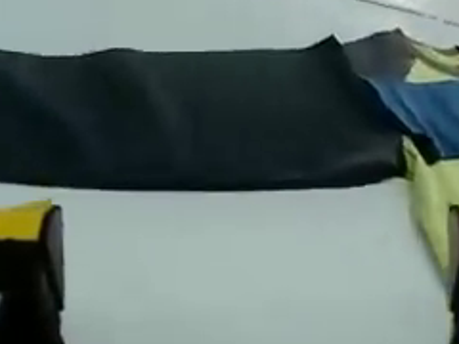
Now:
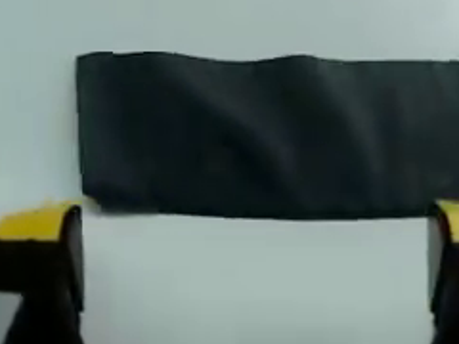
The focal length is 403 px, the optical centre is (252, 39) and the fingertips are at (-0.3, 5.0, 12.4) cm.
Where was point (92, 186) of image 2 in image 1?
out of view
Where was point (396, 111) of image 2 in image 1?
[212, 95]
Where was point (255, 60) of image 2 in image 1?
[81, 54]
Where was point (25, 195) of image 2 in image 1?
out of view
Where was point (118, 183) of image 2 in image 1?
out of view
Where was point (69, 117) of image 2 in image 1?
out of view
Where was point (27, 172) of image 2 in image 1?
out of view
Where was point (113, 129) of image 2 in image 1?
out of view
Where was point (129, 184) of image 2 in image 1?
out of view
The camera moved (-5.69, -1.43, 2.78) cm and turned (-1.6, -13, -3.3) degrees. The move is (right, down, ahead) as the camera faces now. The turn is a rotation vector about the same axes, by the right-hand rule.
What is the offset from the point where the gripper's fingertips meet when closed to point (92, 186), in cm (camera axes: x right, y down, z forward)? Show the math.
Same point in image 1: out of view, so can't triangulate
Depth by eye ≈ 14.6 cm
Right of the camera ≈ -6.5 cm
Down from the camera ≈ 6.0 cm
From the fingertips = (right, down, depth) - fingertips = (-6.5, 6.0, 14.6) - (-0.3, 5.0, 12.4) = (-6.2, 1.0, 2.2) cm
Is that point where the fingertips would close? no
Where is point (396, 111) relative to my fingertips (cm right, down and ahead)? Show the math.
Same point in image 1: (212, 95)
Lens distortion: too large to triangulate
Depth by eye ≈ 23.5 cm
Right of the camera ≈ 8.9 cm
Down from the camera ≈ 4.5 cm
From the fingertips = (right, down, depth) - fingertips = (8.9, 4.5, 23.5) - (-0.3, 5.0, 12.4) = (9.2, -0.5, 11.1) cm
Is that point where the fingertips would close? no
